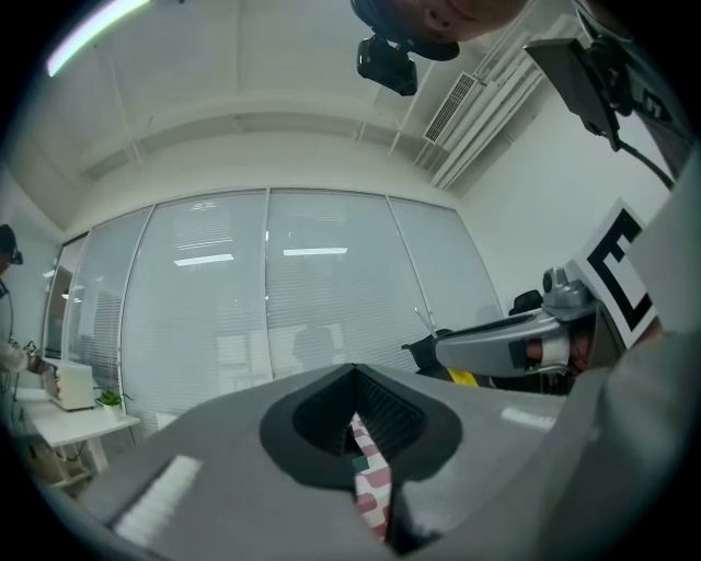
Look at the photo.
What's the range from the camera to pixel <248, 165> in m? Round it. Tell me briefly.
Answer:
About 1.2m from the camera.
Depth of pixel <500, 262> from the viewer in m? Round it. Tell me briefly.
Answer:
The camera is 1.5m from pixel <500, 262>.
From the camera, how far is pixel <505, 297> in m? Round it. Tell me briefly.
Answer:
Its depth is about 1.4m.
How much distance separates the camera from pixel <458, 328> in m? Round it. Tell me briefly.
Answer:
Estimated at 1.1m.
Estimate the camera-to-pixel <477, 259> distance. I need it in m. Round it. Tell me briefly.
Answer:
Close to 1.6m.
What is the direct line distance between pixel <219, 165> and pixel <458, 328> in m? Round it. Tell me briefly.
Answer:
2.5m
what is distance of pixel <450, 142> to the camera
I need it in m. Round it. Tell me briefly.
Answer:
The depth is 1.3m.
